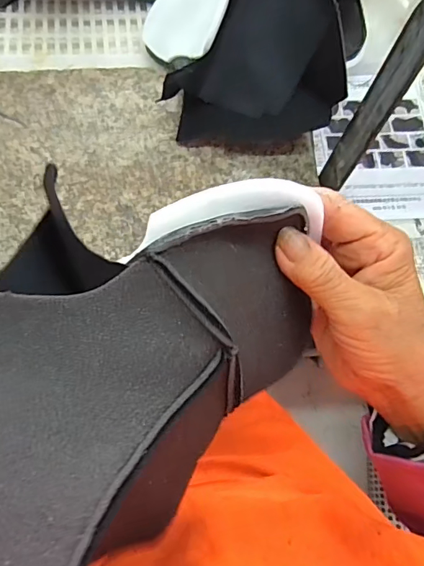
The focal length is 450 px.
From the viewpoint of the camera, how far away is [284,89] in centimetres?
43.4

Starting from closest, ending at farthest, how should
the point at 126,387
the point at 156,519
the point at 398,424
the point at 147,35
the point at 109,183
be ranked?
1. the point at 126,387
2. the point at 156,519
3. the point at 398,424
4. the point at 109,183
5. the point at 147,35

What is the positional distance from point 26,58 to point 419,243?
46.7 cm

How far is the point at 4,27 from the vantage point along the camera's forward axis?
508 millimetres

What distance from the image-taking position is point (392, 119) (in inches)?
21.54

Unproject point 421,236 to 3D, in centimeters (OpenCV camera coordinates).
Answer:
(22.3, -4.8, 50.0)

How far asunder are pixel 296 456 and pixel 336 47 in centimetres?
38.9

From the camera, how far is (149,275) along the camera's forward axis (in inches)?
7.55

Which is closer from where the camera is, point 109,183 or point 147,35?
point 109,183

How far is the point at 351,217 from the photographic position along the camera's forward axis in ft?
0.734

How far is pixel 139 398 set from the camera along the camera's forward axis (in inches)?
7.03

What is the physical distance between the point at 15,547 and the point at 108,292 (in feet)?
0.324

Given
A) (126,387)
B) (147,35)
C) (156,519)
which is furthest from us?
(147,35)

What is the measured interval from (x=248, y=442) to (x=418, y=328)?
316 mm

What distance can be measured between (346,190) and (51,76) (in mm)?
337

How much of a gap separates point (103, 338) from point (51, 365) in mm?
23

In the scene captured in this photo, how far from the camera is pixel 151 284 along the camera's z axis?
0.628ft

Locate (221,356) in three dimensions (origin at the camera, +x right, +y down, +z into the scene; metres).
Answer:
(0.003, 0.032, 0.194)

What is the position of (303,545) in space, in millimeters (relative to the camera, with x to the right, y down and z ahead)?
(52, 153, 257)

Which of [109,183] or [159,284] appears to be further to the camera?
[109,183]

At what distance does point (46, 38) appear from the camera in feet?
1.671

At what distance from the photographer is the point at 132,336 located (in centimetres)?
18.8
